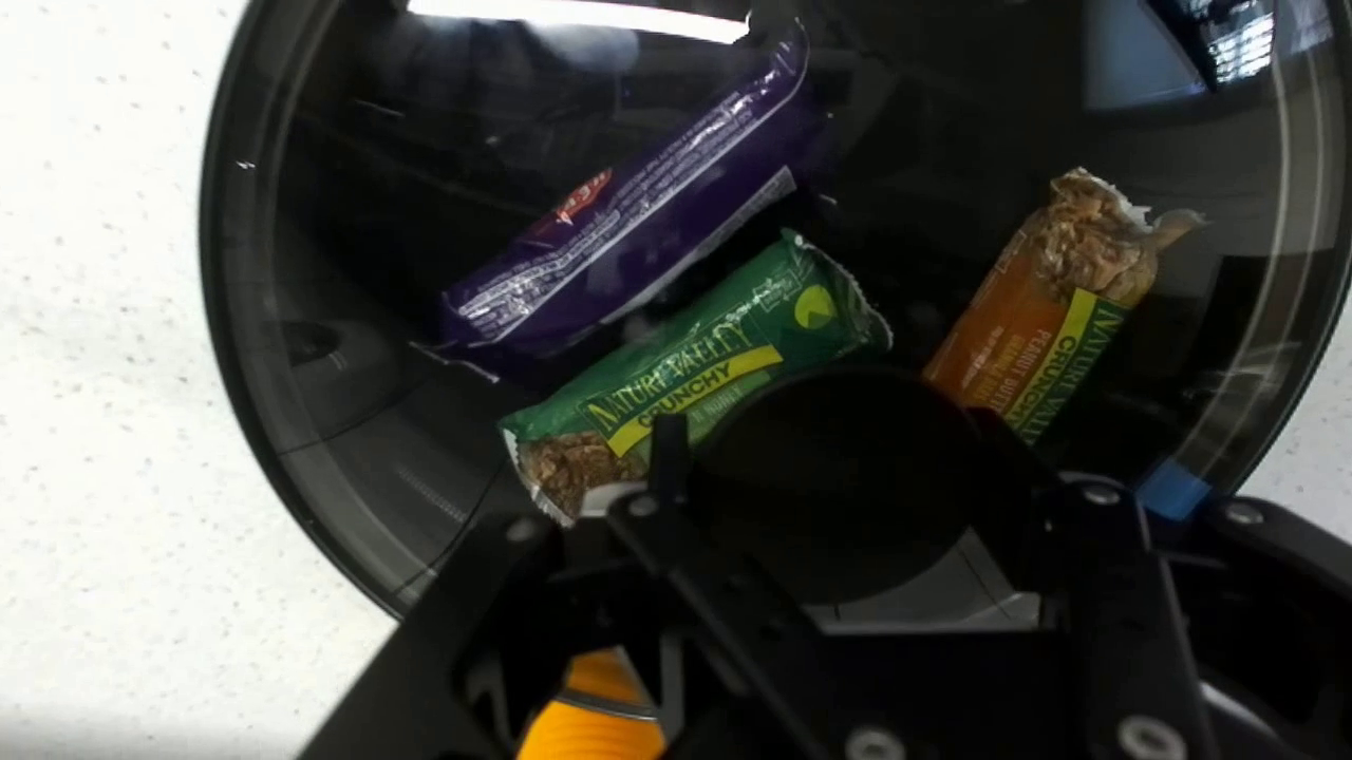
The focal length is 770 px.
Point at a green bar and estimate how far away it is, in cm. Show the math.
Position in the image: (707, 358)
Opposite edges: (514, 463), (855, 279)
Size in pixels = √((855 − 514)² + (463 − 279)²) = 387 px
Actual size ≈ 12.7 cm
Depth = focal length × actual size ÷ size in pixels = 770 × 12.7 ÷ 387 = 25.3 cm
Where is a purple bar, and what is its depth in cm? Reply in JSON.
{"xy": [624, 221], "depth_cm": 21.8}
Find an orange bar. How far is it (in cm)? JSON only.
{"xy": [1035, 326], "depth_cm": 24.1}
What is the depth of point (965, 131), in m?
0.24
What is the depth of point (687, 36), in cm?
22.1
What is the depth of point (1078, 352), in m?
0.24
